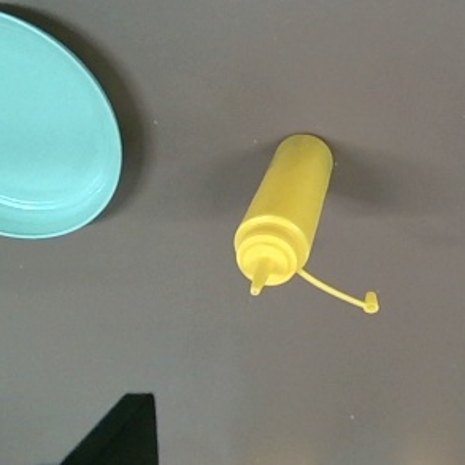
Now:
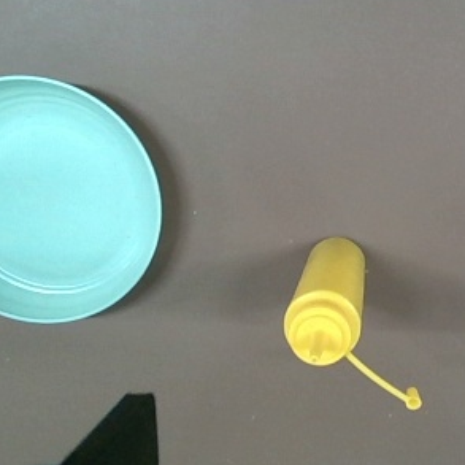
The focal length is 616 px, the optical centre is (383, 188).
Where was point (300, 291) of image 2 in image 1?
[250, 210]
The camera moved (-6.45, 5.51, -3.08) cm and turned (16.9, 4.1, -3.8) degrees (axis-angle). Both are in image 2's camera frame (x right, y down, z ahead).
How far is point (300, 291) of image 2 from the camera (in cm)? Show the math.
Match in image 1: (250, 210)
Lens distortion: small
With the camera's turn undone = (250, 210) rotated by (-16.9, -4.1, 3.8) degrees = (186, 390)
Parallax in x = 186 - 300 = -114 px
Pixels from centre = 186 - 383 = -197 px
Depth = (focal length * move right - pixels from centre * move ahead) / parallax = (616 * (-6.45) - (-197) * (-3.08)) / (-114) = (-3973.2 - 606.76) / (-114) = -4579.96 / (-114) = 40.2 cm
